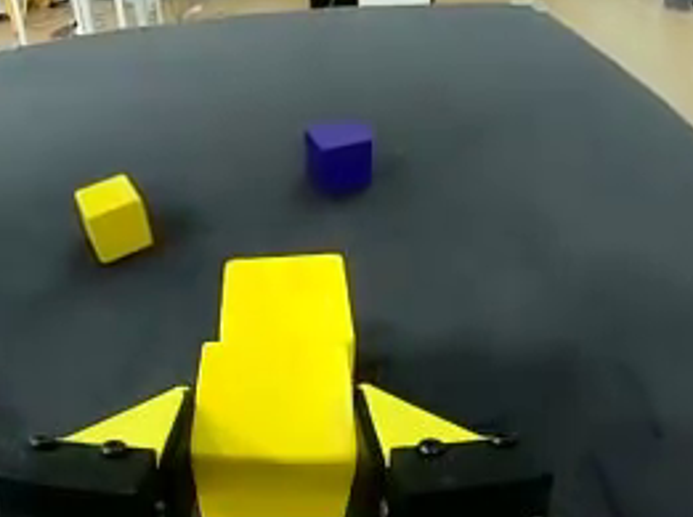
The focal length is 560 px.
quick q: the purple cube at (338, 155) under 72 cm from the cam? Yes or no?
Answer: yes
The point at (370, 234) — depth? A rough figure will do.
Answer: 29 cm
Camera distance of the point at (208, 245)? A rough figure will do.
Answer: 29 cm
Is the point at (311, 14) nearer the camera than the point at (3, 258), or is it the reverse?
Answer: the point at (3, 258)
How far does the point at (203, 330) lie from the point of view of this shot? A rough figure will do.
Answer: 24 cm
